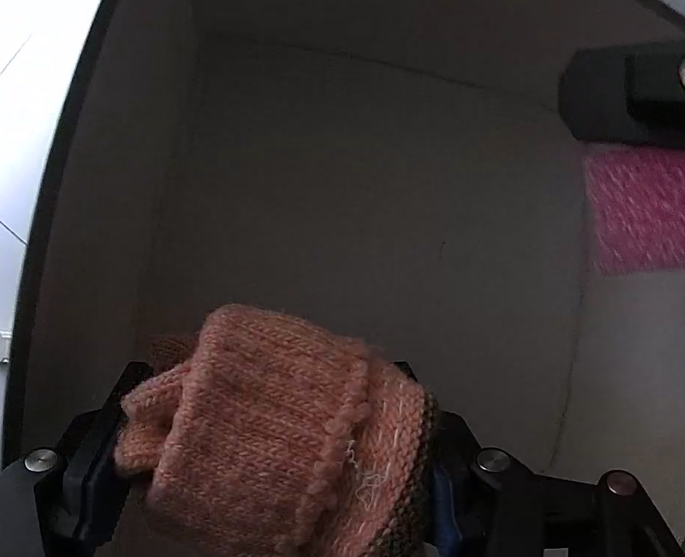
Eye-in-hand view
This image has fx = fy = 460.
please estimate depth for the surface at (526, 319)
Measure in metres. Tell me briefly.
The camera is 0.193 m from the surface at (526, 319).

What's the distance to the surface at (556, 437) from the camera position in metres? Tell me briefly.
Its depth is about 0.193 m.

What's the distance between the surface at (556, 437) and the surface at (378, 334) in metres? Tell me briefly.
roughly 0.105 m

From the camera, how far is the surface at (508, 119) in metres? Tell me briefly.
Its depth is about 0.199 m.

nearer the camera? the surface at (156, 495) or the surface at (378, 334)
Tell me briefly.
The surface at (156, 495) is in front.

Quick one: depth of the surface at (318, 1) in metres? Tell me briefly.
Roughly 0.145 m.

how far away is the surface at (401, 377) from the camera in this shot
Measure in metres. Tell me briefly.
Around 0.088 m.

